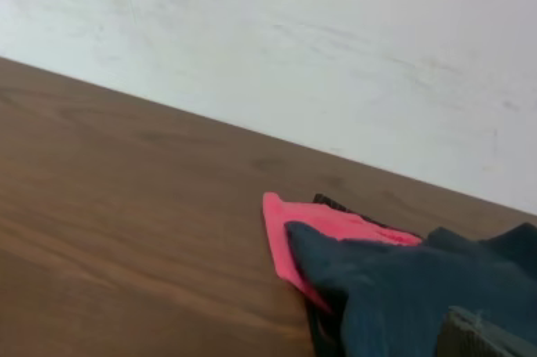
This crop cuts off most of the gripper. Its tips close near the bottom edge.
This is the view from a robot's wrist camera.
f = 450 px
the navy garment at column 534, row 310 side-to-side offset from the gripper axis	224 millimetres right
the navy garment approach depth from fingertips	175 millimetres
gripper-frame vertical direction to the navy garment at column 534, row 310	down
